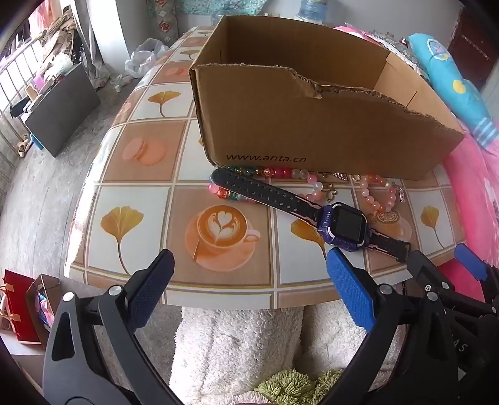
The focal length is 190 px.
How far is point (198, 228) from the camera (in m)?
0.168
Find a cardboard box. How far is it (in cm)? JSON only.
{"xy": [286, 93], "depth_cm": 11.2}
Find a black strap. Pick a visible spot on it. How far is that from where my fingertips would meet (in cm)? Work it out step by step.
Where the fingertips would meet: at (250, 249), depth ≈ 13.1 cm
Black strap: at (257, 190), depth ≈ 17.8 cm
Forward = object depth - fingertip depth = 17.8 - 13.1 = 4.7 cm
Right of the fingertips ≈ 0.6 cm
Down from the fingertips ≈ -4.3 cm
Straight-line distance = sqrt(forward^2 + right^2 + down^2) = sqrt(4.7^2 + 0.6^2 + (-4.3)^2) = 6.4 cm
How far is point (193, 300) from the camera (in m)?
0.140
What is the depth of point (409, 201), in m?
0.195
